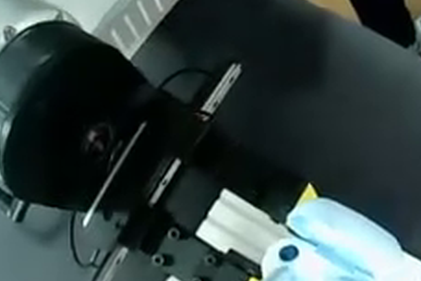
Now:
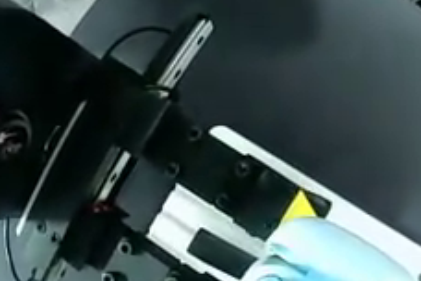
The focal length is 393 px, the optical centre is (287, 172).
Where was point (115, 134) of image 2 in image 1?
[171, 143]
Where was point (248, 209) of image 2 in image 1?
[271, 199]
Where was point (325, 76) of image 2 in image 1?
[337, 118]
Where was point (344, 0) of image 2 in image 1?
[351, 52]
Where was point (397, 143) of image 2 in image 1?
[401, 173]
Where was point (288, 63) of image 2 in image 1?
[305, 108]
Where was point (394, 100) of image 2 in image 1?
[397, 136]
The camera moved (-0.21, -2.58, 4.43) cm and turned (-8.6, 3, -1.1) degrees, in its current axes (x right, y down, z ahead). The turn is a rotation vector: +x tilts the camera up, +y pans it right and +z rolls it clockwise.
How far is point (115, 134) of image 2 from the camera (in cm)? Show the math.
Match in image 1: (171, 143)
Lens distortion: too large to triangulate
Estimated depth ≈ 11.8 cm
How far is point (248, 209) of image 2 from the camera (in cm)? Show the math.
Match in image 1: (271, 199)
Lens distortion: small
Without the rotation = (271, 199) rotated by (8.6, -3, 1.1) degrees = (250, 139)
Shift in y = 139 - 209 = -70 px
Pixels from centre = 139 - 172 = -33 px
Depth = (focal length · move down - pixels from centre · move ahead) / shift = (393 · (-2.58) - (-33) · 4.43) / (-70) = (-1013.94 - (-146.19)) / (-70) = -867.75 / (-70) = 12.4 cm
